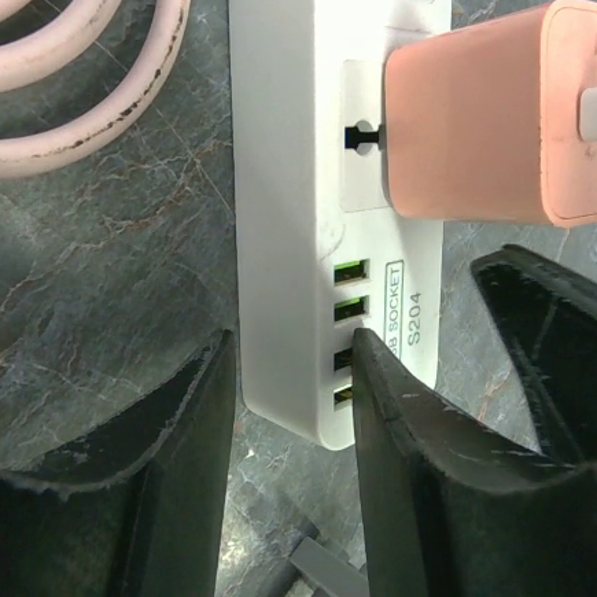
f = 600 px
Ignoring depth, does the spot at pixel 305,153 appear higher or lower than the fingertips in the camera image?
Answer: In the camera image, the spot at pixel 305,153 appears higher than the fingertips.
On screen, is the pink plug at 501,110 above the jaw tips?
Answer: Yes.
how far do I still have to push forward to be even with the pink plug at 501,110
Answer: That'd be 1.7 cm.
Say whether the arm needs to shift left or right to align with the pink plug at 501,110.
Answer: Easy: right.
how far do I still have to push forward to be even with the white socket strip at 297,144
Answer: Still 2.5 cm.
